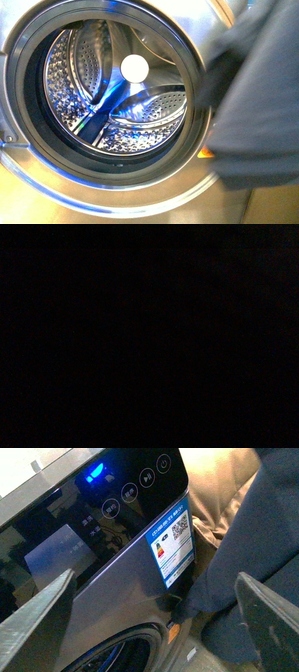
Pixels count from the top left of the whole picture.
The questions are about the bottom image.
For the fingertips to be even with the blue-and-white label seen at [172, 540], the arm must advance 6.6 in.
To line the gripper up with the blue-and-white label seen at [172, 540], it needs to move 1.6 in to the right.
